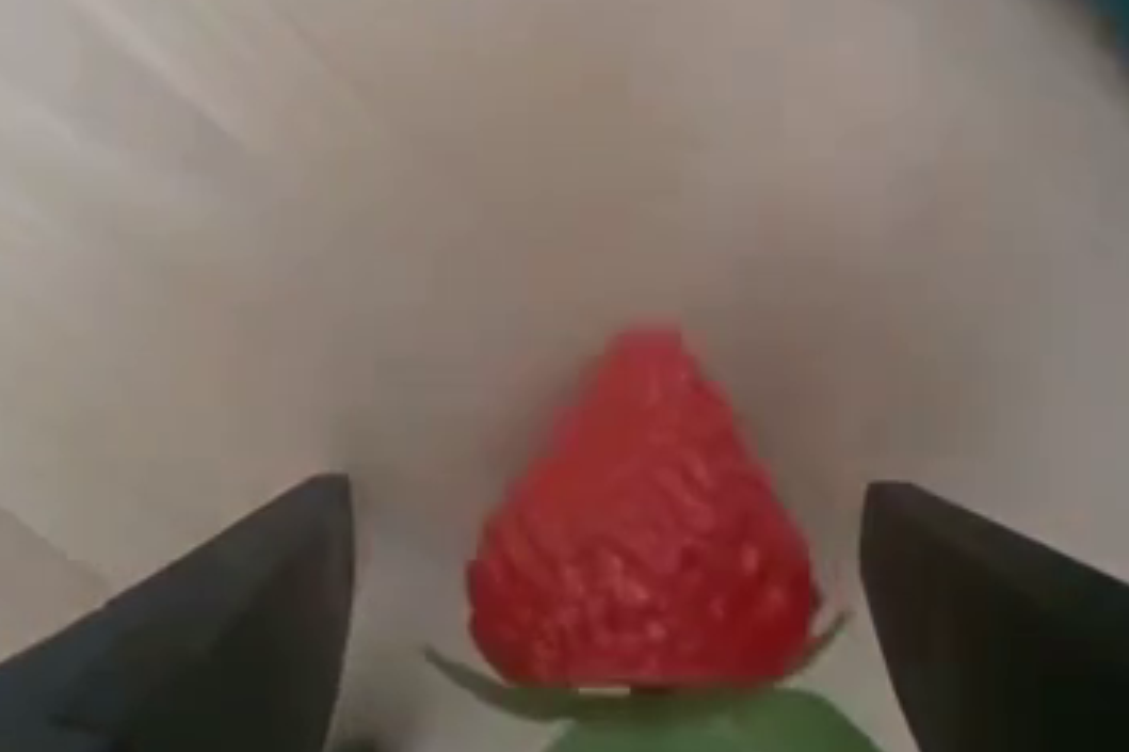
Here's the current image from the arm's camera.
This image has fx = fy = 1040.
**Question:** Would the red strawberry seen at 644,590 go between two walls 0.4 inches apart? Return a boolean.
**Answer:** false

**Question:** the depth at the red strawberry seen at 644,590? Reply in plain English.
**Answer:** Relative to the camera, the red strawberry seen at 644,590 sits at a depth of 3.7 inches.

